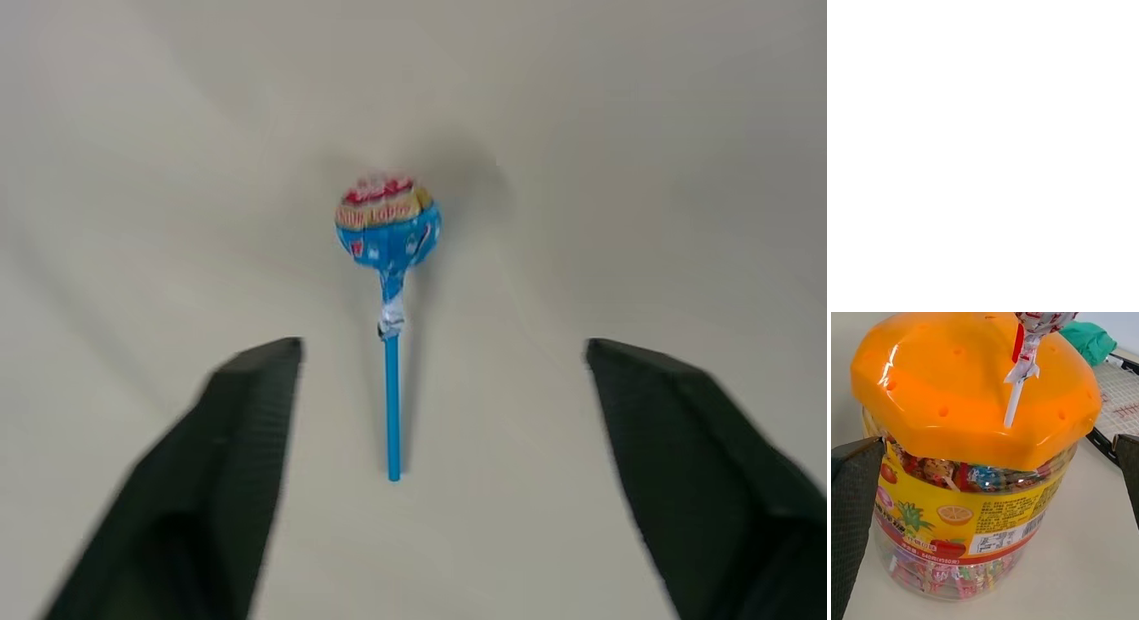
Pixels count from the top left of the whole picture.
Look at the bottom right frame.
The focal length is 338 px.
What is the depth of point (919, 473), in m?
0.174
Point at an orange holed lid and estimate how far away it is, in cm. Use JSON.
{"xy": [966, 379], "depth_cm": 16.3}
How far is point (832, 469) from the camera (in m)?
0.072
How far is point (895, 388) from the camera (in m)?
0.164
